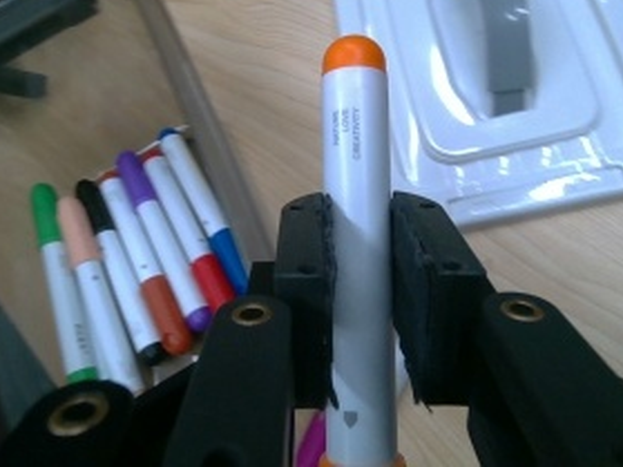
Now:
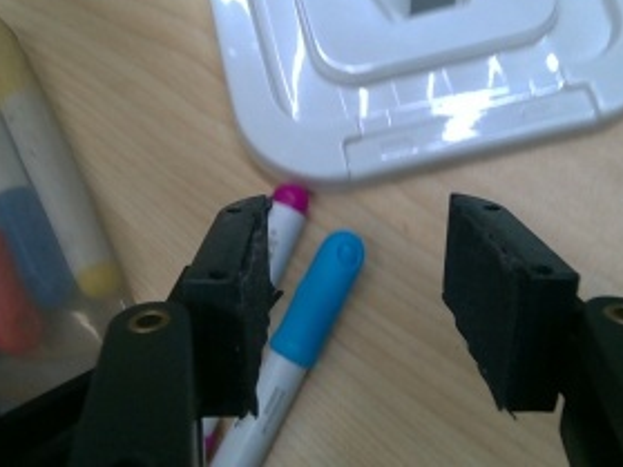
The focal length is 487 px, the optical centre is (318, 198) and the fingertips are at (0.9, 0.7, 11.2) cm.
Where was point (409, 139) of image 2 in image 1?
[492, 201]
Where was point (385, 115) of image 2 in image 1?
[475, 184]
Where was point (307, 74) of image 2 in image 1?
[420, 155]
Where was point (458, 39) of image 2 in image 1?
[528, 133]
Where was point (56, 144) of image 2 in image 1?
[249, 200]
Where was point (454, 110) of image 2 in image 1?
[524, 182]
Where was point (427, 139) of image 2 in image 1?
[505, 201]
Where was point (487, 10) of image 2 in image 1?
[549, 113]
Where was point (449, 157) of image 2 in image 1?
[521, 214]
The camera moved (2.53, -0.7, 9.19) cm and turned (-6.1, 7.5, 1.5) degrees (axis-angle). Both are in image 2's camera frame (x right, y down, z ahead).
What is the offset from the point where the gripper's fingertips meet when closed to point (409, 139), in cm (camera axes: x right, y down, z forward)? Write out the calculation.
In image 1: (492, 201)
Lens distortion: small
Without the rotation = (492, 201) rotated by (6.1, -7.5, -1.5) degrees = (423, 146)
Parallax in x = 423 - 409 = 14 px
Pixels from centre = 423 - 318 = 105 px
Depth = (focal length * move right - pixels from centre * move ahead) / parallax = (487 * 2.53 - 105 * 9.19) / 14 = (1232.11 - 964.95) / 14 = 267.16 / 14 = 19.1 cm
Right of the camera = (x - centre x) * depth / focal length = (409 - 318) * 19.1 / 487 = 3.6 cm
Down from the camera = (y - centre y) * depth / focal length = (139 - 198) * 19.1 / 487 = -2.3 cm
From the fingertips = (right, down, depth) - fingertips = (3.6, -2.3, 19.1) - (0.9, 0.7, 11.2) = (2.7, -3.0, 7.9) cm
Between the fingers? no
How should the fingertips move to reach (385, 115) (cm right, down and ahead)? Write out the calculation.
In image 1: (475, 184)
Lens distortion: small
Without the rotation = (475, 184) rotated by (6.1, -7.5, -1.5) degrees = (407, 130)
Parallax in x = 407 - 385 = 22 px
Pixels from centre = 407 - 318 = 89 px
Depth = (focal length * move right - pixels from centre * move ahead) / parallax = (487 * 2.53 - 89 * 9.19) / 22 = (1232.11 - 817.91) / 22 = 414.2 / 22 = 18.8 cm
Right of the camera = (x - centre x) * depth / focal length = (385 - 318) * 18.8 / 487 = 2.6 cm
Down from the camera = (y - centre y) * depth / focal length = (115 - 198) * 18.8 / 487 = -3.2 cm
From the fingertips = (right, down, depth) - fingertips = (2.6, -3.2, 18.8) - (0.9, 0.7, 11.2) = (1.7, -3.9, 7.6) cm
Between the fingers? no
